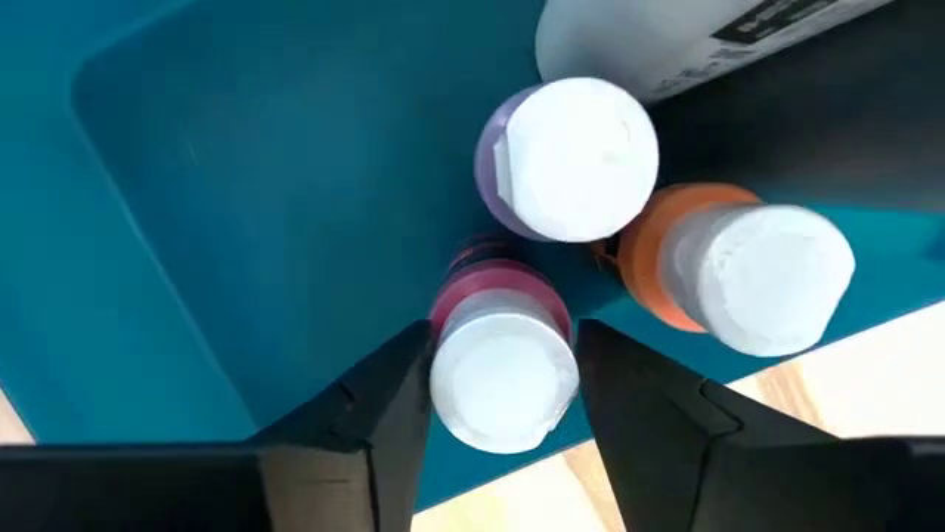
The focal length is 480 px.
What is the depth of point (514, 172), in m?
0.078
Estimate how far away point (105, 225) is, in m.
0.171
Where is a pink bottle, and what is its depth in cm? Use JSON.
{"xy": [495, 288], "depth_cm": 10.2}
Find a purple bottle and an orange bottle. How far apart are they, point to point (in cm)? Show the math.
Purple bottle: pixel (569, 154), depth ≈ 7.8 cm
Orange bottle: pixel (761, 281), depth ≈ 7.8 cm
Difference across the image ≈ 3.8 cm
Depth difference = 7.8 − 7.8 = 0.0 cm
Straight-line distance = √(difference across the image² + depth difference²) = √(3.8² + 0.0²) = 3.8 cm
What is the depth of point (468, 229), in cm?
18.0
